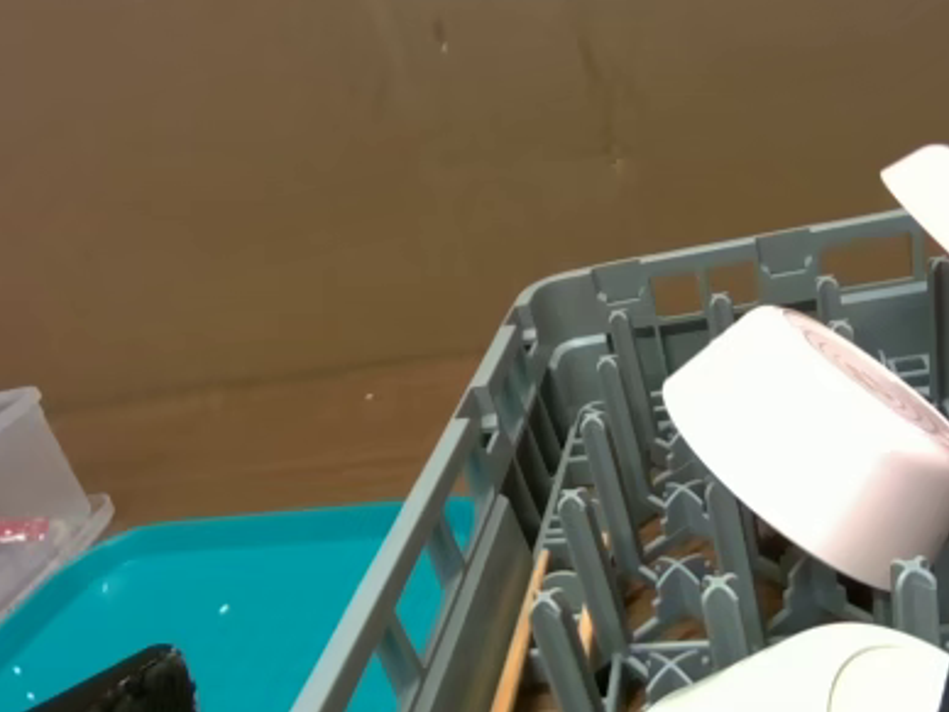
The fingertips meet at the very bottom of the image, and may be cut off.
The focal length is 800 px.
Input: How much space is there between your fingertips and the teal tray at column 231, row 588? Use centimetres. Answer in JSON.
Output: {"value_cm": 40.9}
